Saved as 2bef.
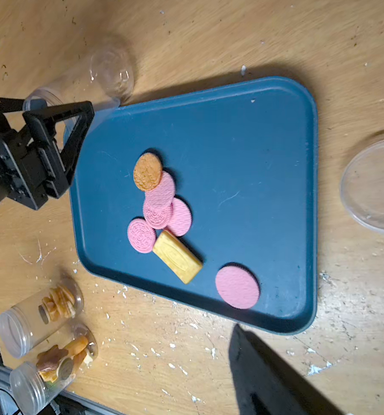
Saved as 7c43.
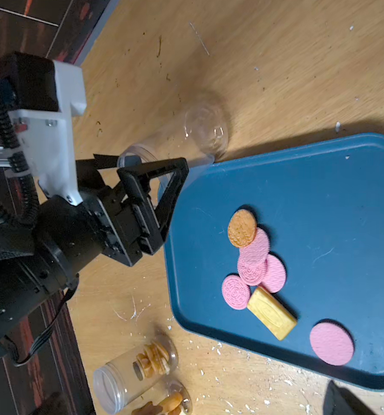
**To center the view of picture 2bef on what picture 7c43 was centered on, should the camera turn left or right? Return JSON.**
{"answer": "left"}

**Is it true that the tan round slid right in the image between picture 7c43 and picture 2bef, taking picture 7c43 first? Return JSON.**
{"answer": "no"}

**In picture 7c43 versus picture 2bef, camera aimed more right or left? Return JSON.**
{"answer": "left"}

